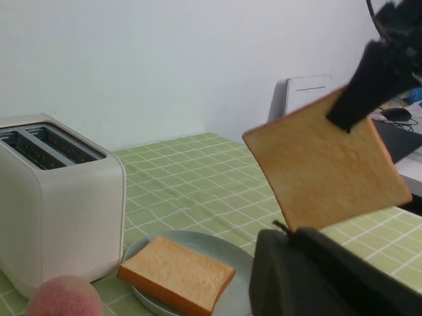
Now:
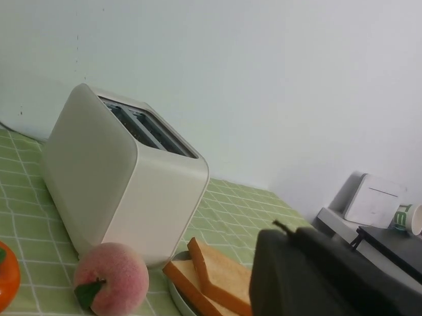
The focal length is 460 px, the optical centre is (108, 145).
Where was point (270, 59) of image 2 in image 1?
[155, 12]
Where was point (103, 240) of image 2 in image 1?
[43, 278]
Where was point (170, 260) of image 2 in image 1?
[121, 262]
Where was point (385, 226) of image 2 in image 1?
hidden
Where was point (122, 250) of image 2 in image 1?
[61, 285]
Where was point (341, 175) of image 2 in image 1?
[266, 89]
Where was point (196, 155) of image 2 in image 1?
[105, 154]
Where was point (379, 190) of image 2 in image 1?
[306, 88]
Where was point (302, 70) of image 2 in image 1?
[190, 10]
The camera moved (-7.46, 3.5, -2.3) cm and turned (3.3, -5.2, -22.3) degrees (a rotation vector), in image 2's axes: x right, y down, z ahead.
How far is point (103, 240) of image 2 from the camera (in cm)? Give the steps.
Match in image 1: (43, 278)
Lens distortion: small
Without the rotation = (43, 278) rotated by (-3.3, 5.2, 22.3) degrees = (33, 278)
Shift in x = 33 - 103 = -70 px
Pixels from centre = 33 - 108 = -75 px
Depth = (focal length × move right - pixels from centre × move ahead) / shift = (460 × (-7.46) - (-75) × (-2.3)) / (-70) = (-3431.6 - 172.5) / (-70) = -3604.1 / (-70) = 51.5 cm
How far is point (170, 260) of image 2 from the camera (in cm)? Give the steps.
Match in image 1: (121, 262)
Lens distortion: small
Without the rotation = (121, 262) rotated by (-3.3, 5.2, 22.3) degrees = (111, 294)
Shift in x = 111 - 170 = -59 px
Pixels from centre = 111 - 108 = 3 px
Depth = (focal length × move right - pixels from centre × move ahead) / shift = (460 × (-7.46) - 3 × (-2.3)) / (-59) = (-3431.6 - (-6.9)) / (-59) = -3424.7 / (-59) = 58.0 cm
